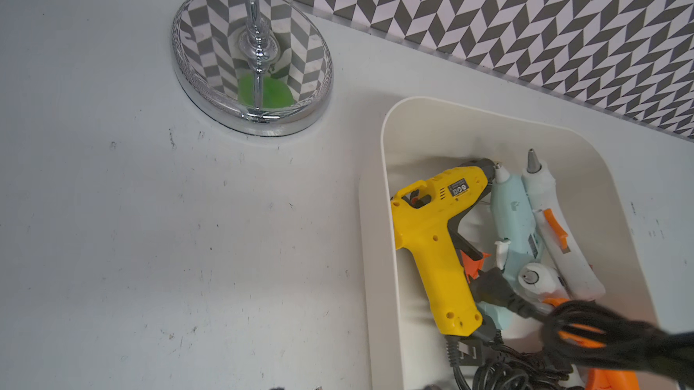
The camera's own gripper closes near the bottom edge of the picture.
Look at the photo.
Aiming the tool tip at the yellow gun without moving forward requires 9 cm to the right and 1 cm up.
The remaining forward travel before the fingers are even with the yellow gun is 15 cm.
